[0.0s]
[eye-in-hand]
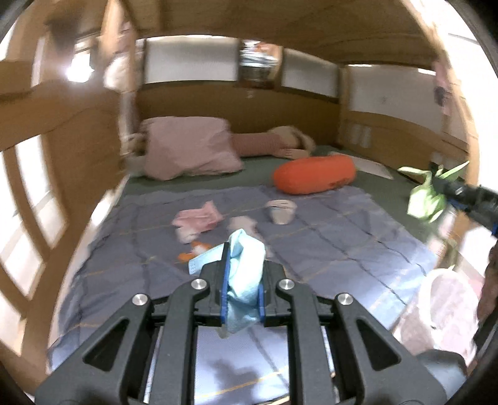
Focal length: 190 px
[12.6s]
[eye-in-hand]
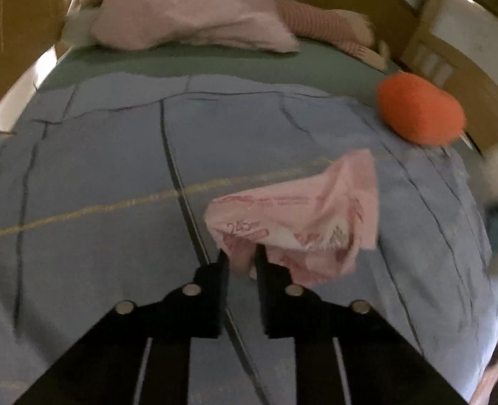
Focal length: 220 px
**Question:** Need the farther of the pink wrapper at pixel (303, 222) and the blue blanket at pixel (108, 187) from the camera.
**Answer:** blue blanket

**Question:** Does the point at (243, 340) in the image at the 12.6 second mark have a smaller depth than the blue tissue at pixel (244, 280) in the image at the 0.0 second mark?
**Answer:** No

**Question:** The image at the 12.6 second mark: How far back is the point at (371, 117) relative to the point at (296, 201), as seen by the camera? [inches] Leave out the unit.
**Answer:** 8.8

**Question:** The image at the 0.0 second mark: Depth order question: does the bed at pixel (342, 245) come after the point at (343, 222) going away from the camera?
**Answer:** No

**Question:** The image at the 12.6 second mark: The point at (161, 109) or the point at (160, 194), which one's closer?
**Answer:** point at (160, 194)

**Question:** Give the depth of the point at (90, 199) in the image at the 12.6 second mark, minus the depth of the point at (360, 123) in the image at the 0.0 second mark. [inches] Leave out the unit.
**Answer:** -52.7

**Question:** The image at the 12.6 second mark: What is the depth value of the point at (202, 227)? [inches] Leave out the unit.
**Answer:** 6.4

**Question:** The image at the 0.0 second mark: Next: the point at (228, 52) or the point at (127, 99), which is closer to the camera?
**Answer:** point at (127, 99)

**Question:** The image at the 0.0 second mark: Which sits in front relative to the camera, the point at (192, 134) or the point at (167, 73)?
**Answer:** point at (192, 134)

